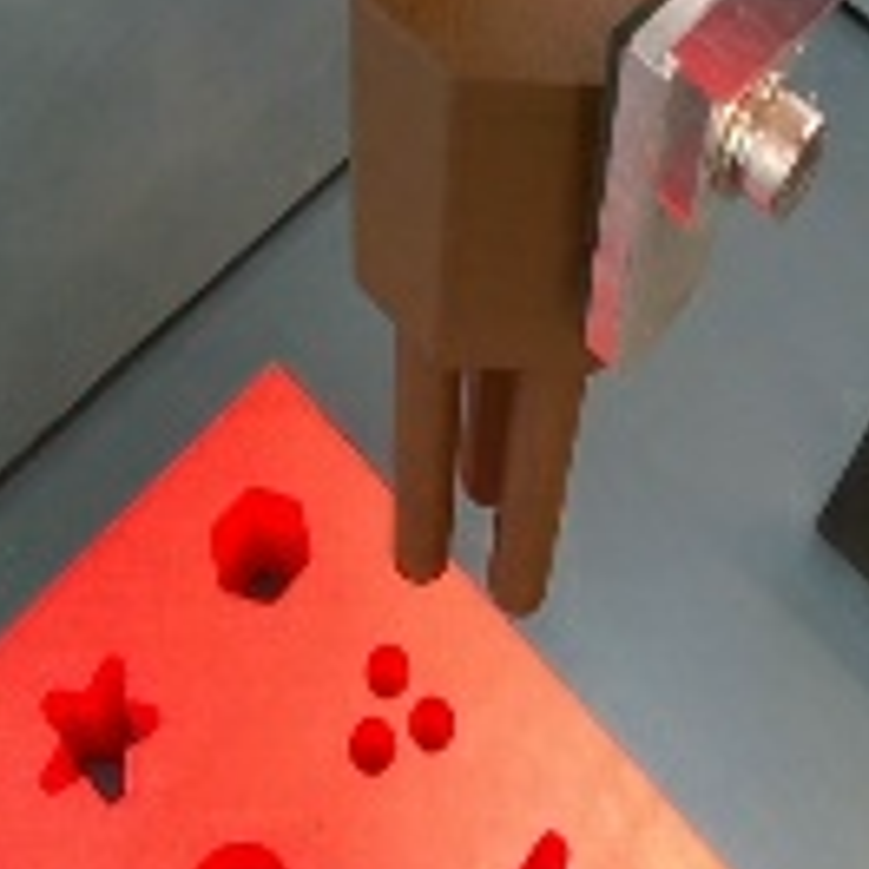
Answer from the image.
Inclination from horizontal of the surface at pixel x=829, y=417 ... 0°
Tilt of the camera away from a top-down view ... 32°
